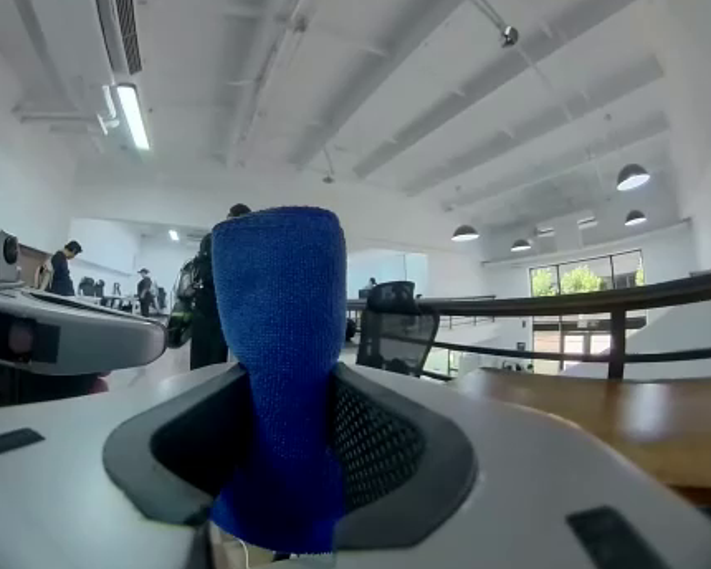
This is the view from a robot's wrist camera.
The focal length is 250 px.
Let me know the depth of point x=133, y=196.
=> ~283 cm
Need depth of the blue cloth from the camera. Not visible? Then just say "skip".
=> ~9 cm
What's the distance between point x=374, y=205 and point x=457, y=144?
=> ~208 cm
